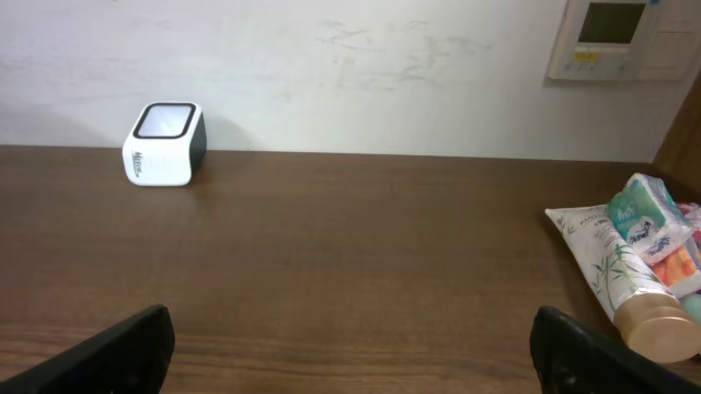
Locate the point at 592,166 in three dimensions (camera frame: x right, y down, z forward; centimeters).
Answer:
(42.3, -5.0, 60.9)

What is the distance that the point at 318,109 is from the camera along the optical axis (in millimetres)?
589

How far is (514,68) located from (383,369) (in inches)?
19.58

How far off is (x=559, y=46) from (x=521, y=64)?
2.12 inches

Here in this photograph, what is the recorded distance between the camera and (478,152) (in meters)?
0.62

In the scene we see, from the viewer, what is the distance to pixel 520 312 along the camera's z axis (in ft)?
1.05

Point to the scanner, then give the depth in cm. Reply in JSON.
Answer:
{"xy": [165, 143], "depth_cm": 48.3}

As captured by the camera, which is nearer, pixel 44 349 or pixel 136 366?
pixel 136 366

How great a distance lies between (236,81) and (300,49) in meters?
0.12

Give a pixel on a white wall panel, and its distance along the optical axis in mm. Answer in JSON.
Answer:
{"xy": [616, 38], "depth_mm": 520}

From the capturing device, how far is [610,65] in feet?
1.77

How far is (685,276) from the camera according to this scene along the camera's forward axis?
1.018 feet

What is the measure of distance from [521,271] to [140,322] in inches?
14.64

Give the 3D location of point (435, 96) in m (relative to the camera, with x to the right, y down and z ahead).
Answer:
(0.143, -0.161, 0.578)

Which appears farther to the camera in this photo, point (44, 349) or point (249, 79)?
point (249, 79)

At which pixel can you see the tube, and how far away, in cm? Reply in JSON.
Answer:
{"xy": [627, 287], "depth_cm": 29.4}

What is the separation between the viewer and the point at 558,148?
24.40 inches

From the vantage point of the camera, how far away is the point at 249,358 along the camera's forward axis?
0.27 m

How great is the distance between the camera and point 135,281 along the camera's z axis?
34.0cm

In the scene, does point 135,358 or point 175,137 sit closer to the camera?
point 135,358
